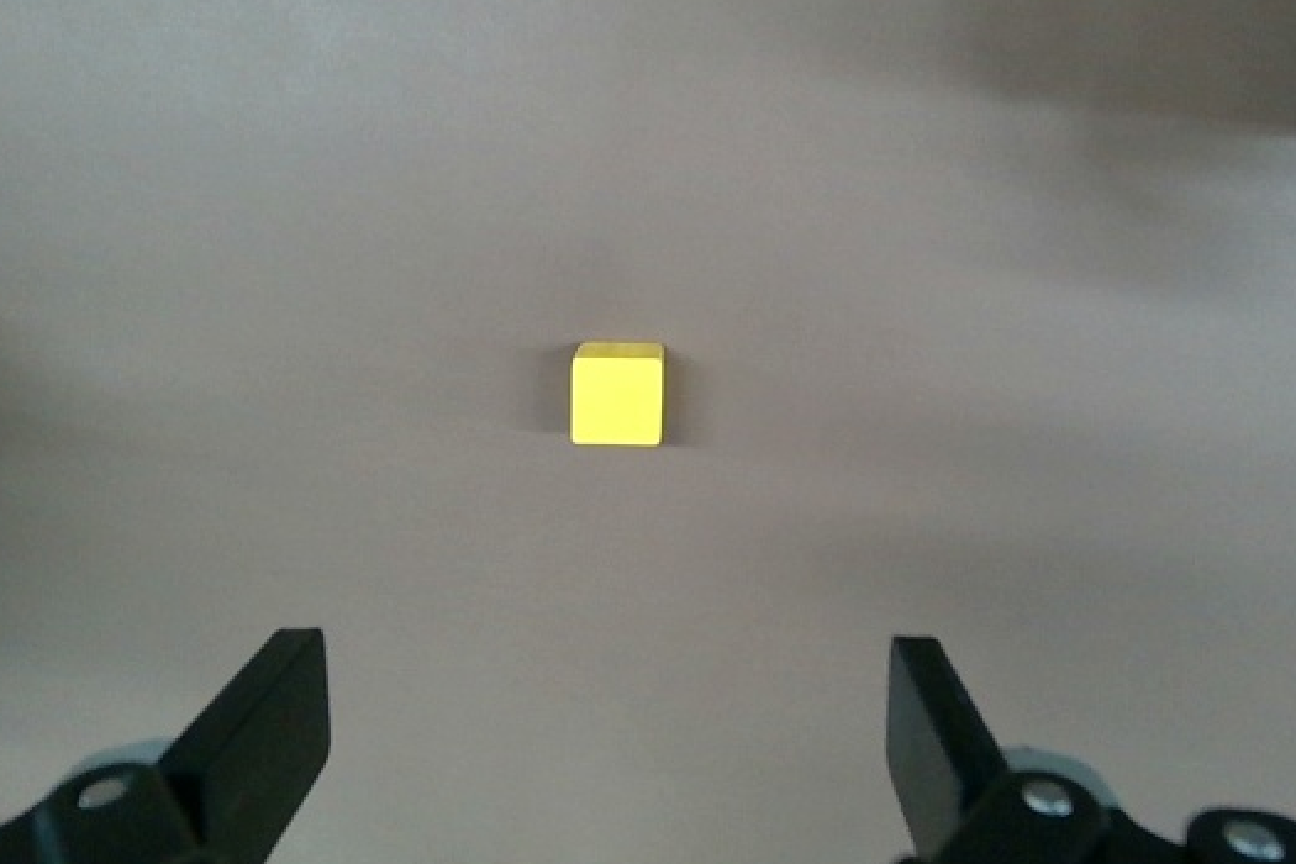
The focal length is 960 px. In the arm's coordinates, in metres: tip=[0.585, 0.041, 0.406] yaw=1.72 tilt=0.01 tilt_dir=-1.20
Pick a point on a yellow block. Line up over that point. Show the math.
Yellow block: pixel (615, 376)
Where the gripper would land: (662, 331)
Error right in the picture ≈ -0.025 m
Error up in the picture ≈ -0.017 m
Picture right, in the arm's axes = (cos(yaw), sin(yaw)) = (cos(1.72), sin(1.72)) = (-0.149, 0.989)
Picture up, in the arm's axes = (-sin(yaw), cos(yaw)) = (-0.989, -0.149)
Move = error right · picture right + error up · picture up = -0.025 · (-0.149, 0.989) + (-0.017) · (-0.989, -0.149) = (0.021, -0.022) m
Goal = tip + move = (0.585, 0.041) + (0.021, -0.022) = (0.606, 0.019) m
Distance to move = √(0.021² + (-0.022)²) = 0.030 m
Lined up already (within 0.02 m)? 0.030 ≥ 0.02, so no
